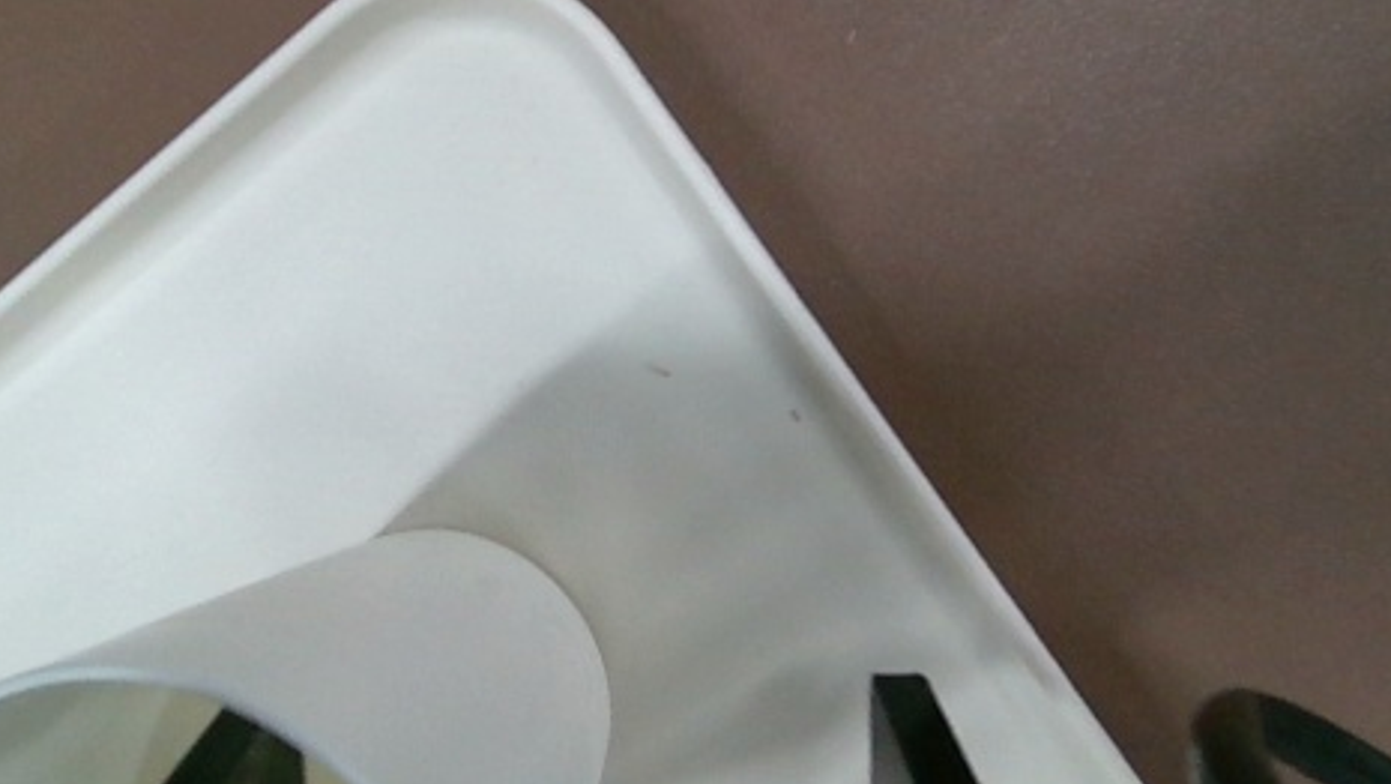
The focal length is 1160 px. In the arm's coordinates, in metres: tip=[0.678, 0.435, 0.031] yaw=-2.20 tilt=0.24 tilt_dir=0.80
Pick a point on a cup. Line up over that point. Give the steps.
Cup: pixel (342, 719)
Where the gripper would land: (583, 710)
Offset right in the picture ≈ -0.014 m
Offset up in the picture ≈ 0.017 m
Picture right, in the arm's axes = (cos(yaw), sin(yaw)) = (cos(-2.20), sin(-2.20)) = (-0.589, -0.808)
Picture up, in the arm's axes = (-sin(yaw), cos(yaw)) = (0.808, -0.589)
Move = offset right × picture right + offset up × picture up = -0.014 × (-0.589, -0.808) + 0.017 × (0.808, -0.589) = (0.022, 0.001) m
Target = tip + move = (0.678, 0.435) + (0.022, 0.001) = (0.700, 0.436) m
Length of the move = √(0.022² + 0.001²) = 0.022 m
Lined up before the move (within 0.02 m)? 0.022 ≥ 0.02, so no
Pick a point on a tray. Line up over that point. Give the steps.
Tray: pixel (387, 258)
Where the gripper would land: (583, 710)
Offset right in the picture ≈ -0.041 m
Offset up in the picture ≈ 0.063 m
Picture right, in the arm's axes = (cos(yaw), sin(yaw)) = (cos(-2.20), sin(-2.20)) = (-0.589, -0.808)
Picture up, in the arm's axes = (-sin(yaw), cos(yaw)) = (0.808, -0.589)
Move = offset right × picture right + offset up × picture up = -0.041 × (-0.589, -0.808) + 0.063 × (0.808, -0.589) = (0.075, -0.004) m
Target = tip + move = (0.678, 0.435) + (0.075, -0.004) = (0.753, 0.431) m
Length of the move = √(0.075² + (-0.004)²) = 0.075 m
Lined up before the move (within 0.02 m)? 0.075 ≥ 0.02, so no
